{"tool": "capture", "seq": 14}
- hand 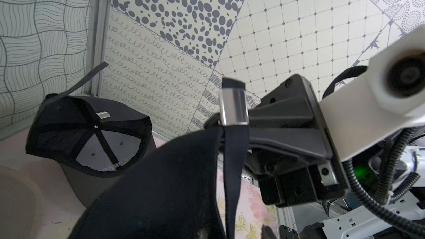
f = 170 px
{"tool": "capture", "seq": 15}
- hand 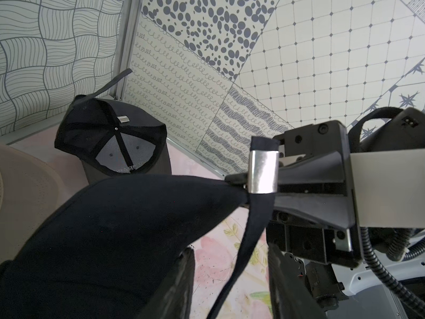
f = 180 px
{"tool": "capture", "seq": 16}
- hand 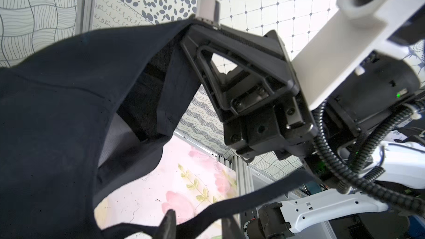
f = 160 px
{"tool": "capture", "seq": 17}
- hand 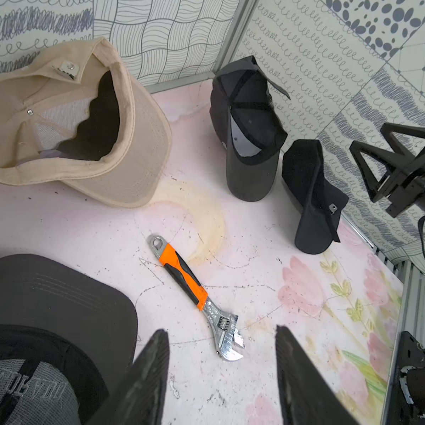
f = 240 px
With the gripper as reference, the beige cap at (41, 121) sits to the left.
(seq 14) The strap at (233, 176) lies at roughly 3.7 in from the camera.
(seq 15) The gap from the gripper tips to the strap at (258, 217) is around 1.0 in.
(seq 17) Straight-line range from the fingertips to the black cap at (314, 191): 16.4 in.
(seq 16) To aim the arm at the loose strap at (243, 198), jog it 1.0 in right and 0.6 in up.
